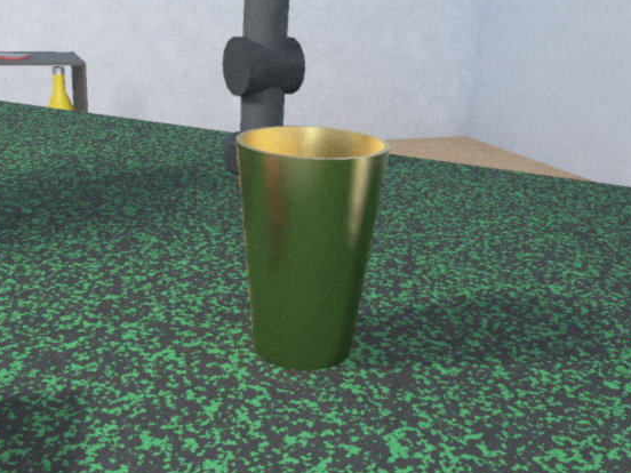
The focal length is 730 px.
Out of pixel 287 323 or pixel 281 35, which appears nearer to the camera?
pixel 287 323

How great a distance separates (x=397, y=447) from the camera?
0.318 meters

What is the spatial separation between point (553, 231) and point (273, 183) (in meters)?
0.356

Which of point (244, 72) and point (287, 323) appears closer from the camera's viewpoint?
point (287, 323)

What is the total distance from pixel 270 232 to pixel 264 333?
5.9cm

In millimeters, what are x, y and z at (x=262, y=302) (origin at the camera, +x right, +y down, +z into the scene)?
(-27, 33, 368)

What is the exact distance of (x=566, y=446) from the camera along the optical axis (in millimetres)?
326

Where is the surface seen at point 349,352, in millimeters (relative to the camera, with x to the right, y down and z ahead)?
(18, 62, 391)

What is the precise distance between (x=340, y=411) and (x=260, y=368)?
54 millimetres

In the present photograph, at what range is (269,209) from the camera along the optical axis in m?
0.343

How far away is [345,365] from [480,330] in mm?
95

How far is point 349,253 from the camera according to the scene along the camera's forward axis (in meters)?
0.353

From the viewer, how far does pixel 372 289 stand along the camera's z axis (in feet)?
1.568

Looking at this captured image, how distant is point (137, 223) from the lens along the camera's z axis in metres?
0.577

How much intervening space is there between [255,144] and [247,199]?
0.133 ft

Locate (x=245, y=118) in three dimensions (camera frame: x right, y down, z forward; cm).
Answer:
(-7.0, -11.8, 72.1)

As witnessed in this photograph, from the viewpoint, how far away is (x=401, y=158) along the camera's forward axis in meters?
0.839

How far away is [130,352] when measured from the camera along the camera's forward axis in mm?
384

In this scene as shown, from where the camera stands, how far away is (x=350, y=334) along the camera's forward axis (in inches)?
15.07

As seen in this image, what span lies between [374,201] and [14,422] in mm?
192
